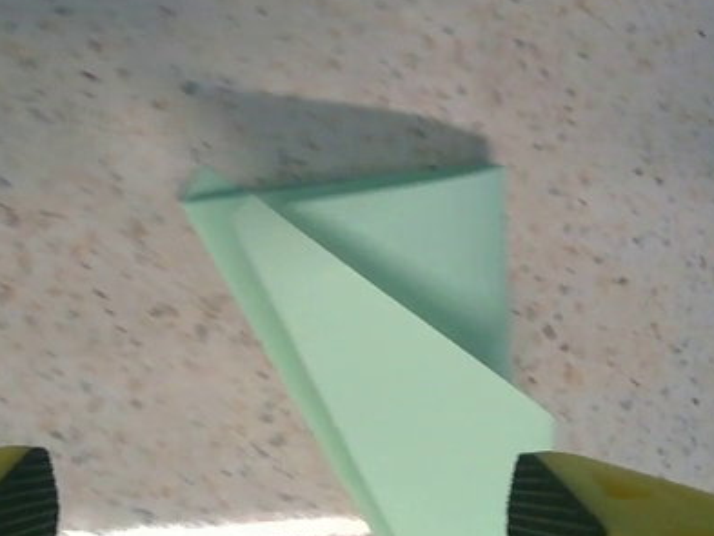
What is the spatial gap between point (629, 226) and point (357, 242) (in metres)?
0.09

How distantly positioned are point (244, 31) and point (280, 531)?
12.6cm

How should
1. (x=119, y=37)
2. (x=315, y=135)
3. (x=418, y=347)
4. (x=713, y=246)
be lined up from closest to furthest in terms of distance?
(x=119, y=37)
(x=315, y=135)
(x=418, y=347)
(x=713, y=246)

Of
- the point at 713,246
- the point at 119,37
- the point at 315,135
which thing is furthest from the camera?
the point at 713,246

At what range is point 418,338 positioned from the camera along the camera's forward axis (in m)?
0.19

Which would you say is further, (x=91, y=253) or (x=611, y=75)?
(x=611, y=75)

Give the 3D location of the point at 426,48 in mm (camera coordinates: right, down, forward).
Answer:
(17, -55, 177)

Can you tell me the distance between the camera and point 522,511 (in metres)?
0.10

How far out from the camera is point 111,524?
16.8cm

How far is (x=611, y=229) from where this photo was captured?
21.3 centimetres

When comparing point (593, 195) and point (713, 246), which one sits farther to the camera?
point (713, 246)

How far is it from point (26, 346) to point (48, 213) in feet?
0.10

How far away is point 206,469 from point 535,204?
11.2 cm

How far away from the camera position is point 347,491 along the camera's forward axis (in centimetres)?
19.4

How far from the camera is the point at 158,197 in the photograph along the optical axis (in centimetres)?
15.7

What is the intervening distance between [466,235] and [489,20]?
0.183ft

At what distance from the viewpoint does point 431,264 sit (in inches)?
7.41

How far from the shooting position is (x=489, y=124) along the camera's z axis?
189mm

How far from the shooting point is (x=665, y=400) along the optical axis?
236 millimetres

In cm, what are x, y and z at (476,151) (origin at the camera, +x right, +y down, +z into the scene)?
(3.1, -3.1, 18.9)

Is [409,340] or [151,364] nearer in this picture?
[151,364]

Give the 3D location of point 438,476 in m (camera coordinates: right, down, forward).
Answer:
(0.022, 0.057, 0.201)

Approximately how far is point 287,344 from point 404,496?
0.06 meters
